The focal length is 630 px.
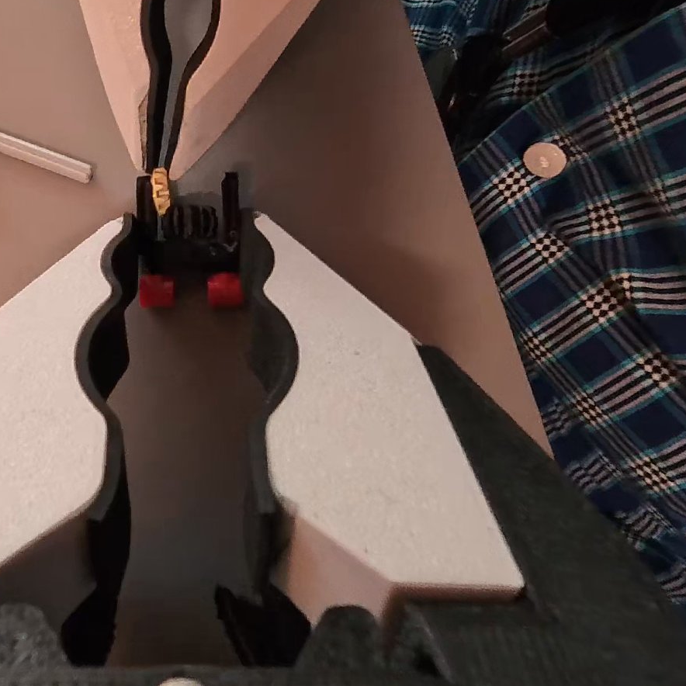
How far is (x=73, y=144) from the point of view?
0.473ft

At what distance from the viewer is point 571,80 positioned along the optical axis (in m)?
0.164

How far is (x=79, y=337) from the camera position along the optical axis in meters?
0.089

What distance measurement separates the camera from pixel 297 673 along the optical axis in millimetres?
56

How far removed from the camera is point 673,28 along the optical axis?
0.140 meters

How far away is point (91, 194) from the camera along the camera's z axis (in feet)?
0.475

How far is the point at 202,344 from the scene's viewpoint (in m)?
0.150

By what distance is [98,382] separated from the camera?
0.096m

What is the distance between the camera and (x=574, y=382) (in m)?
0.193
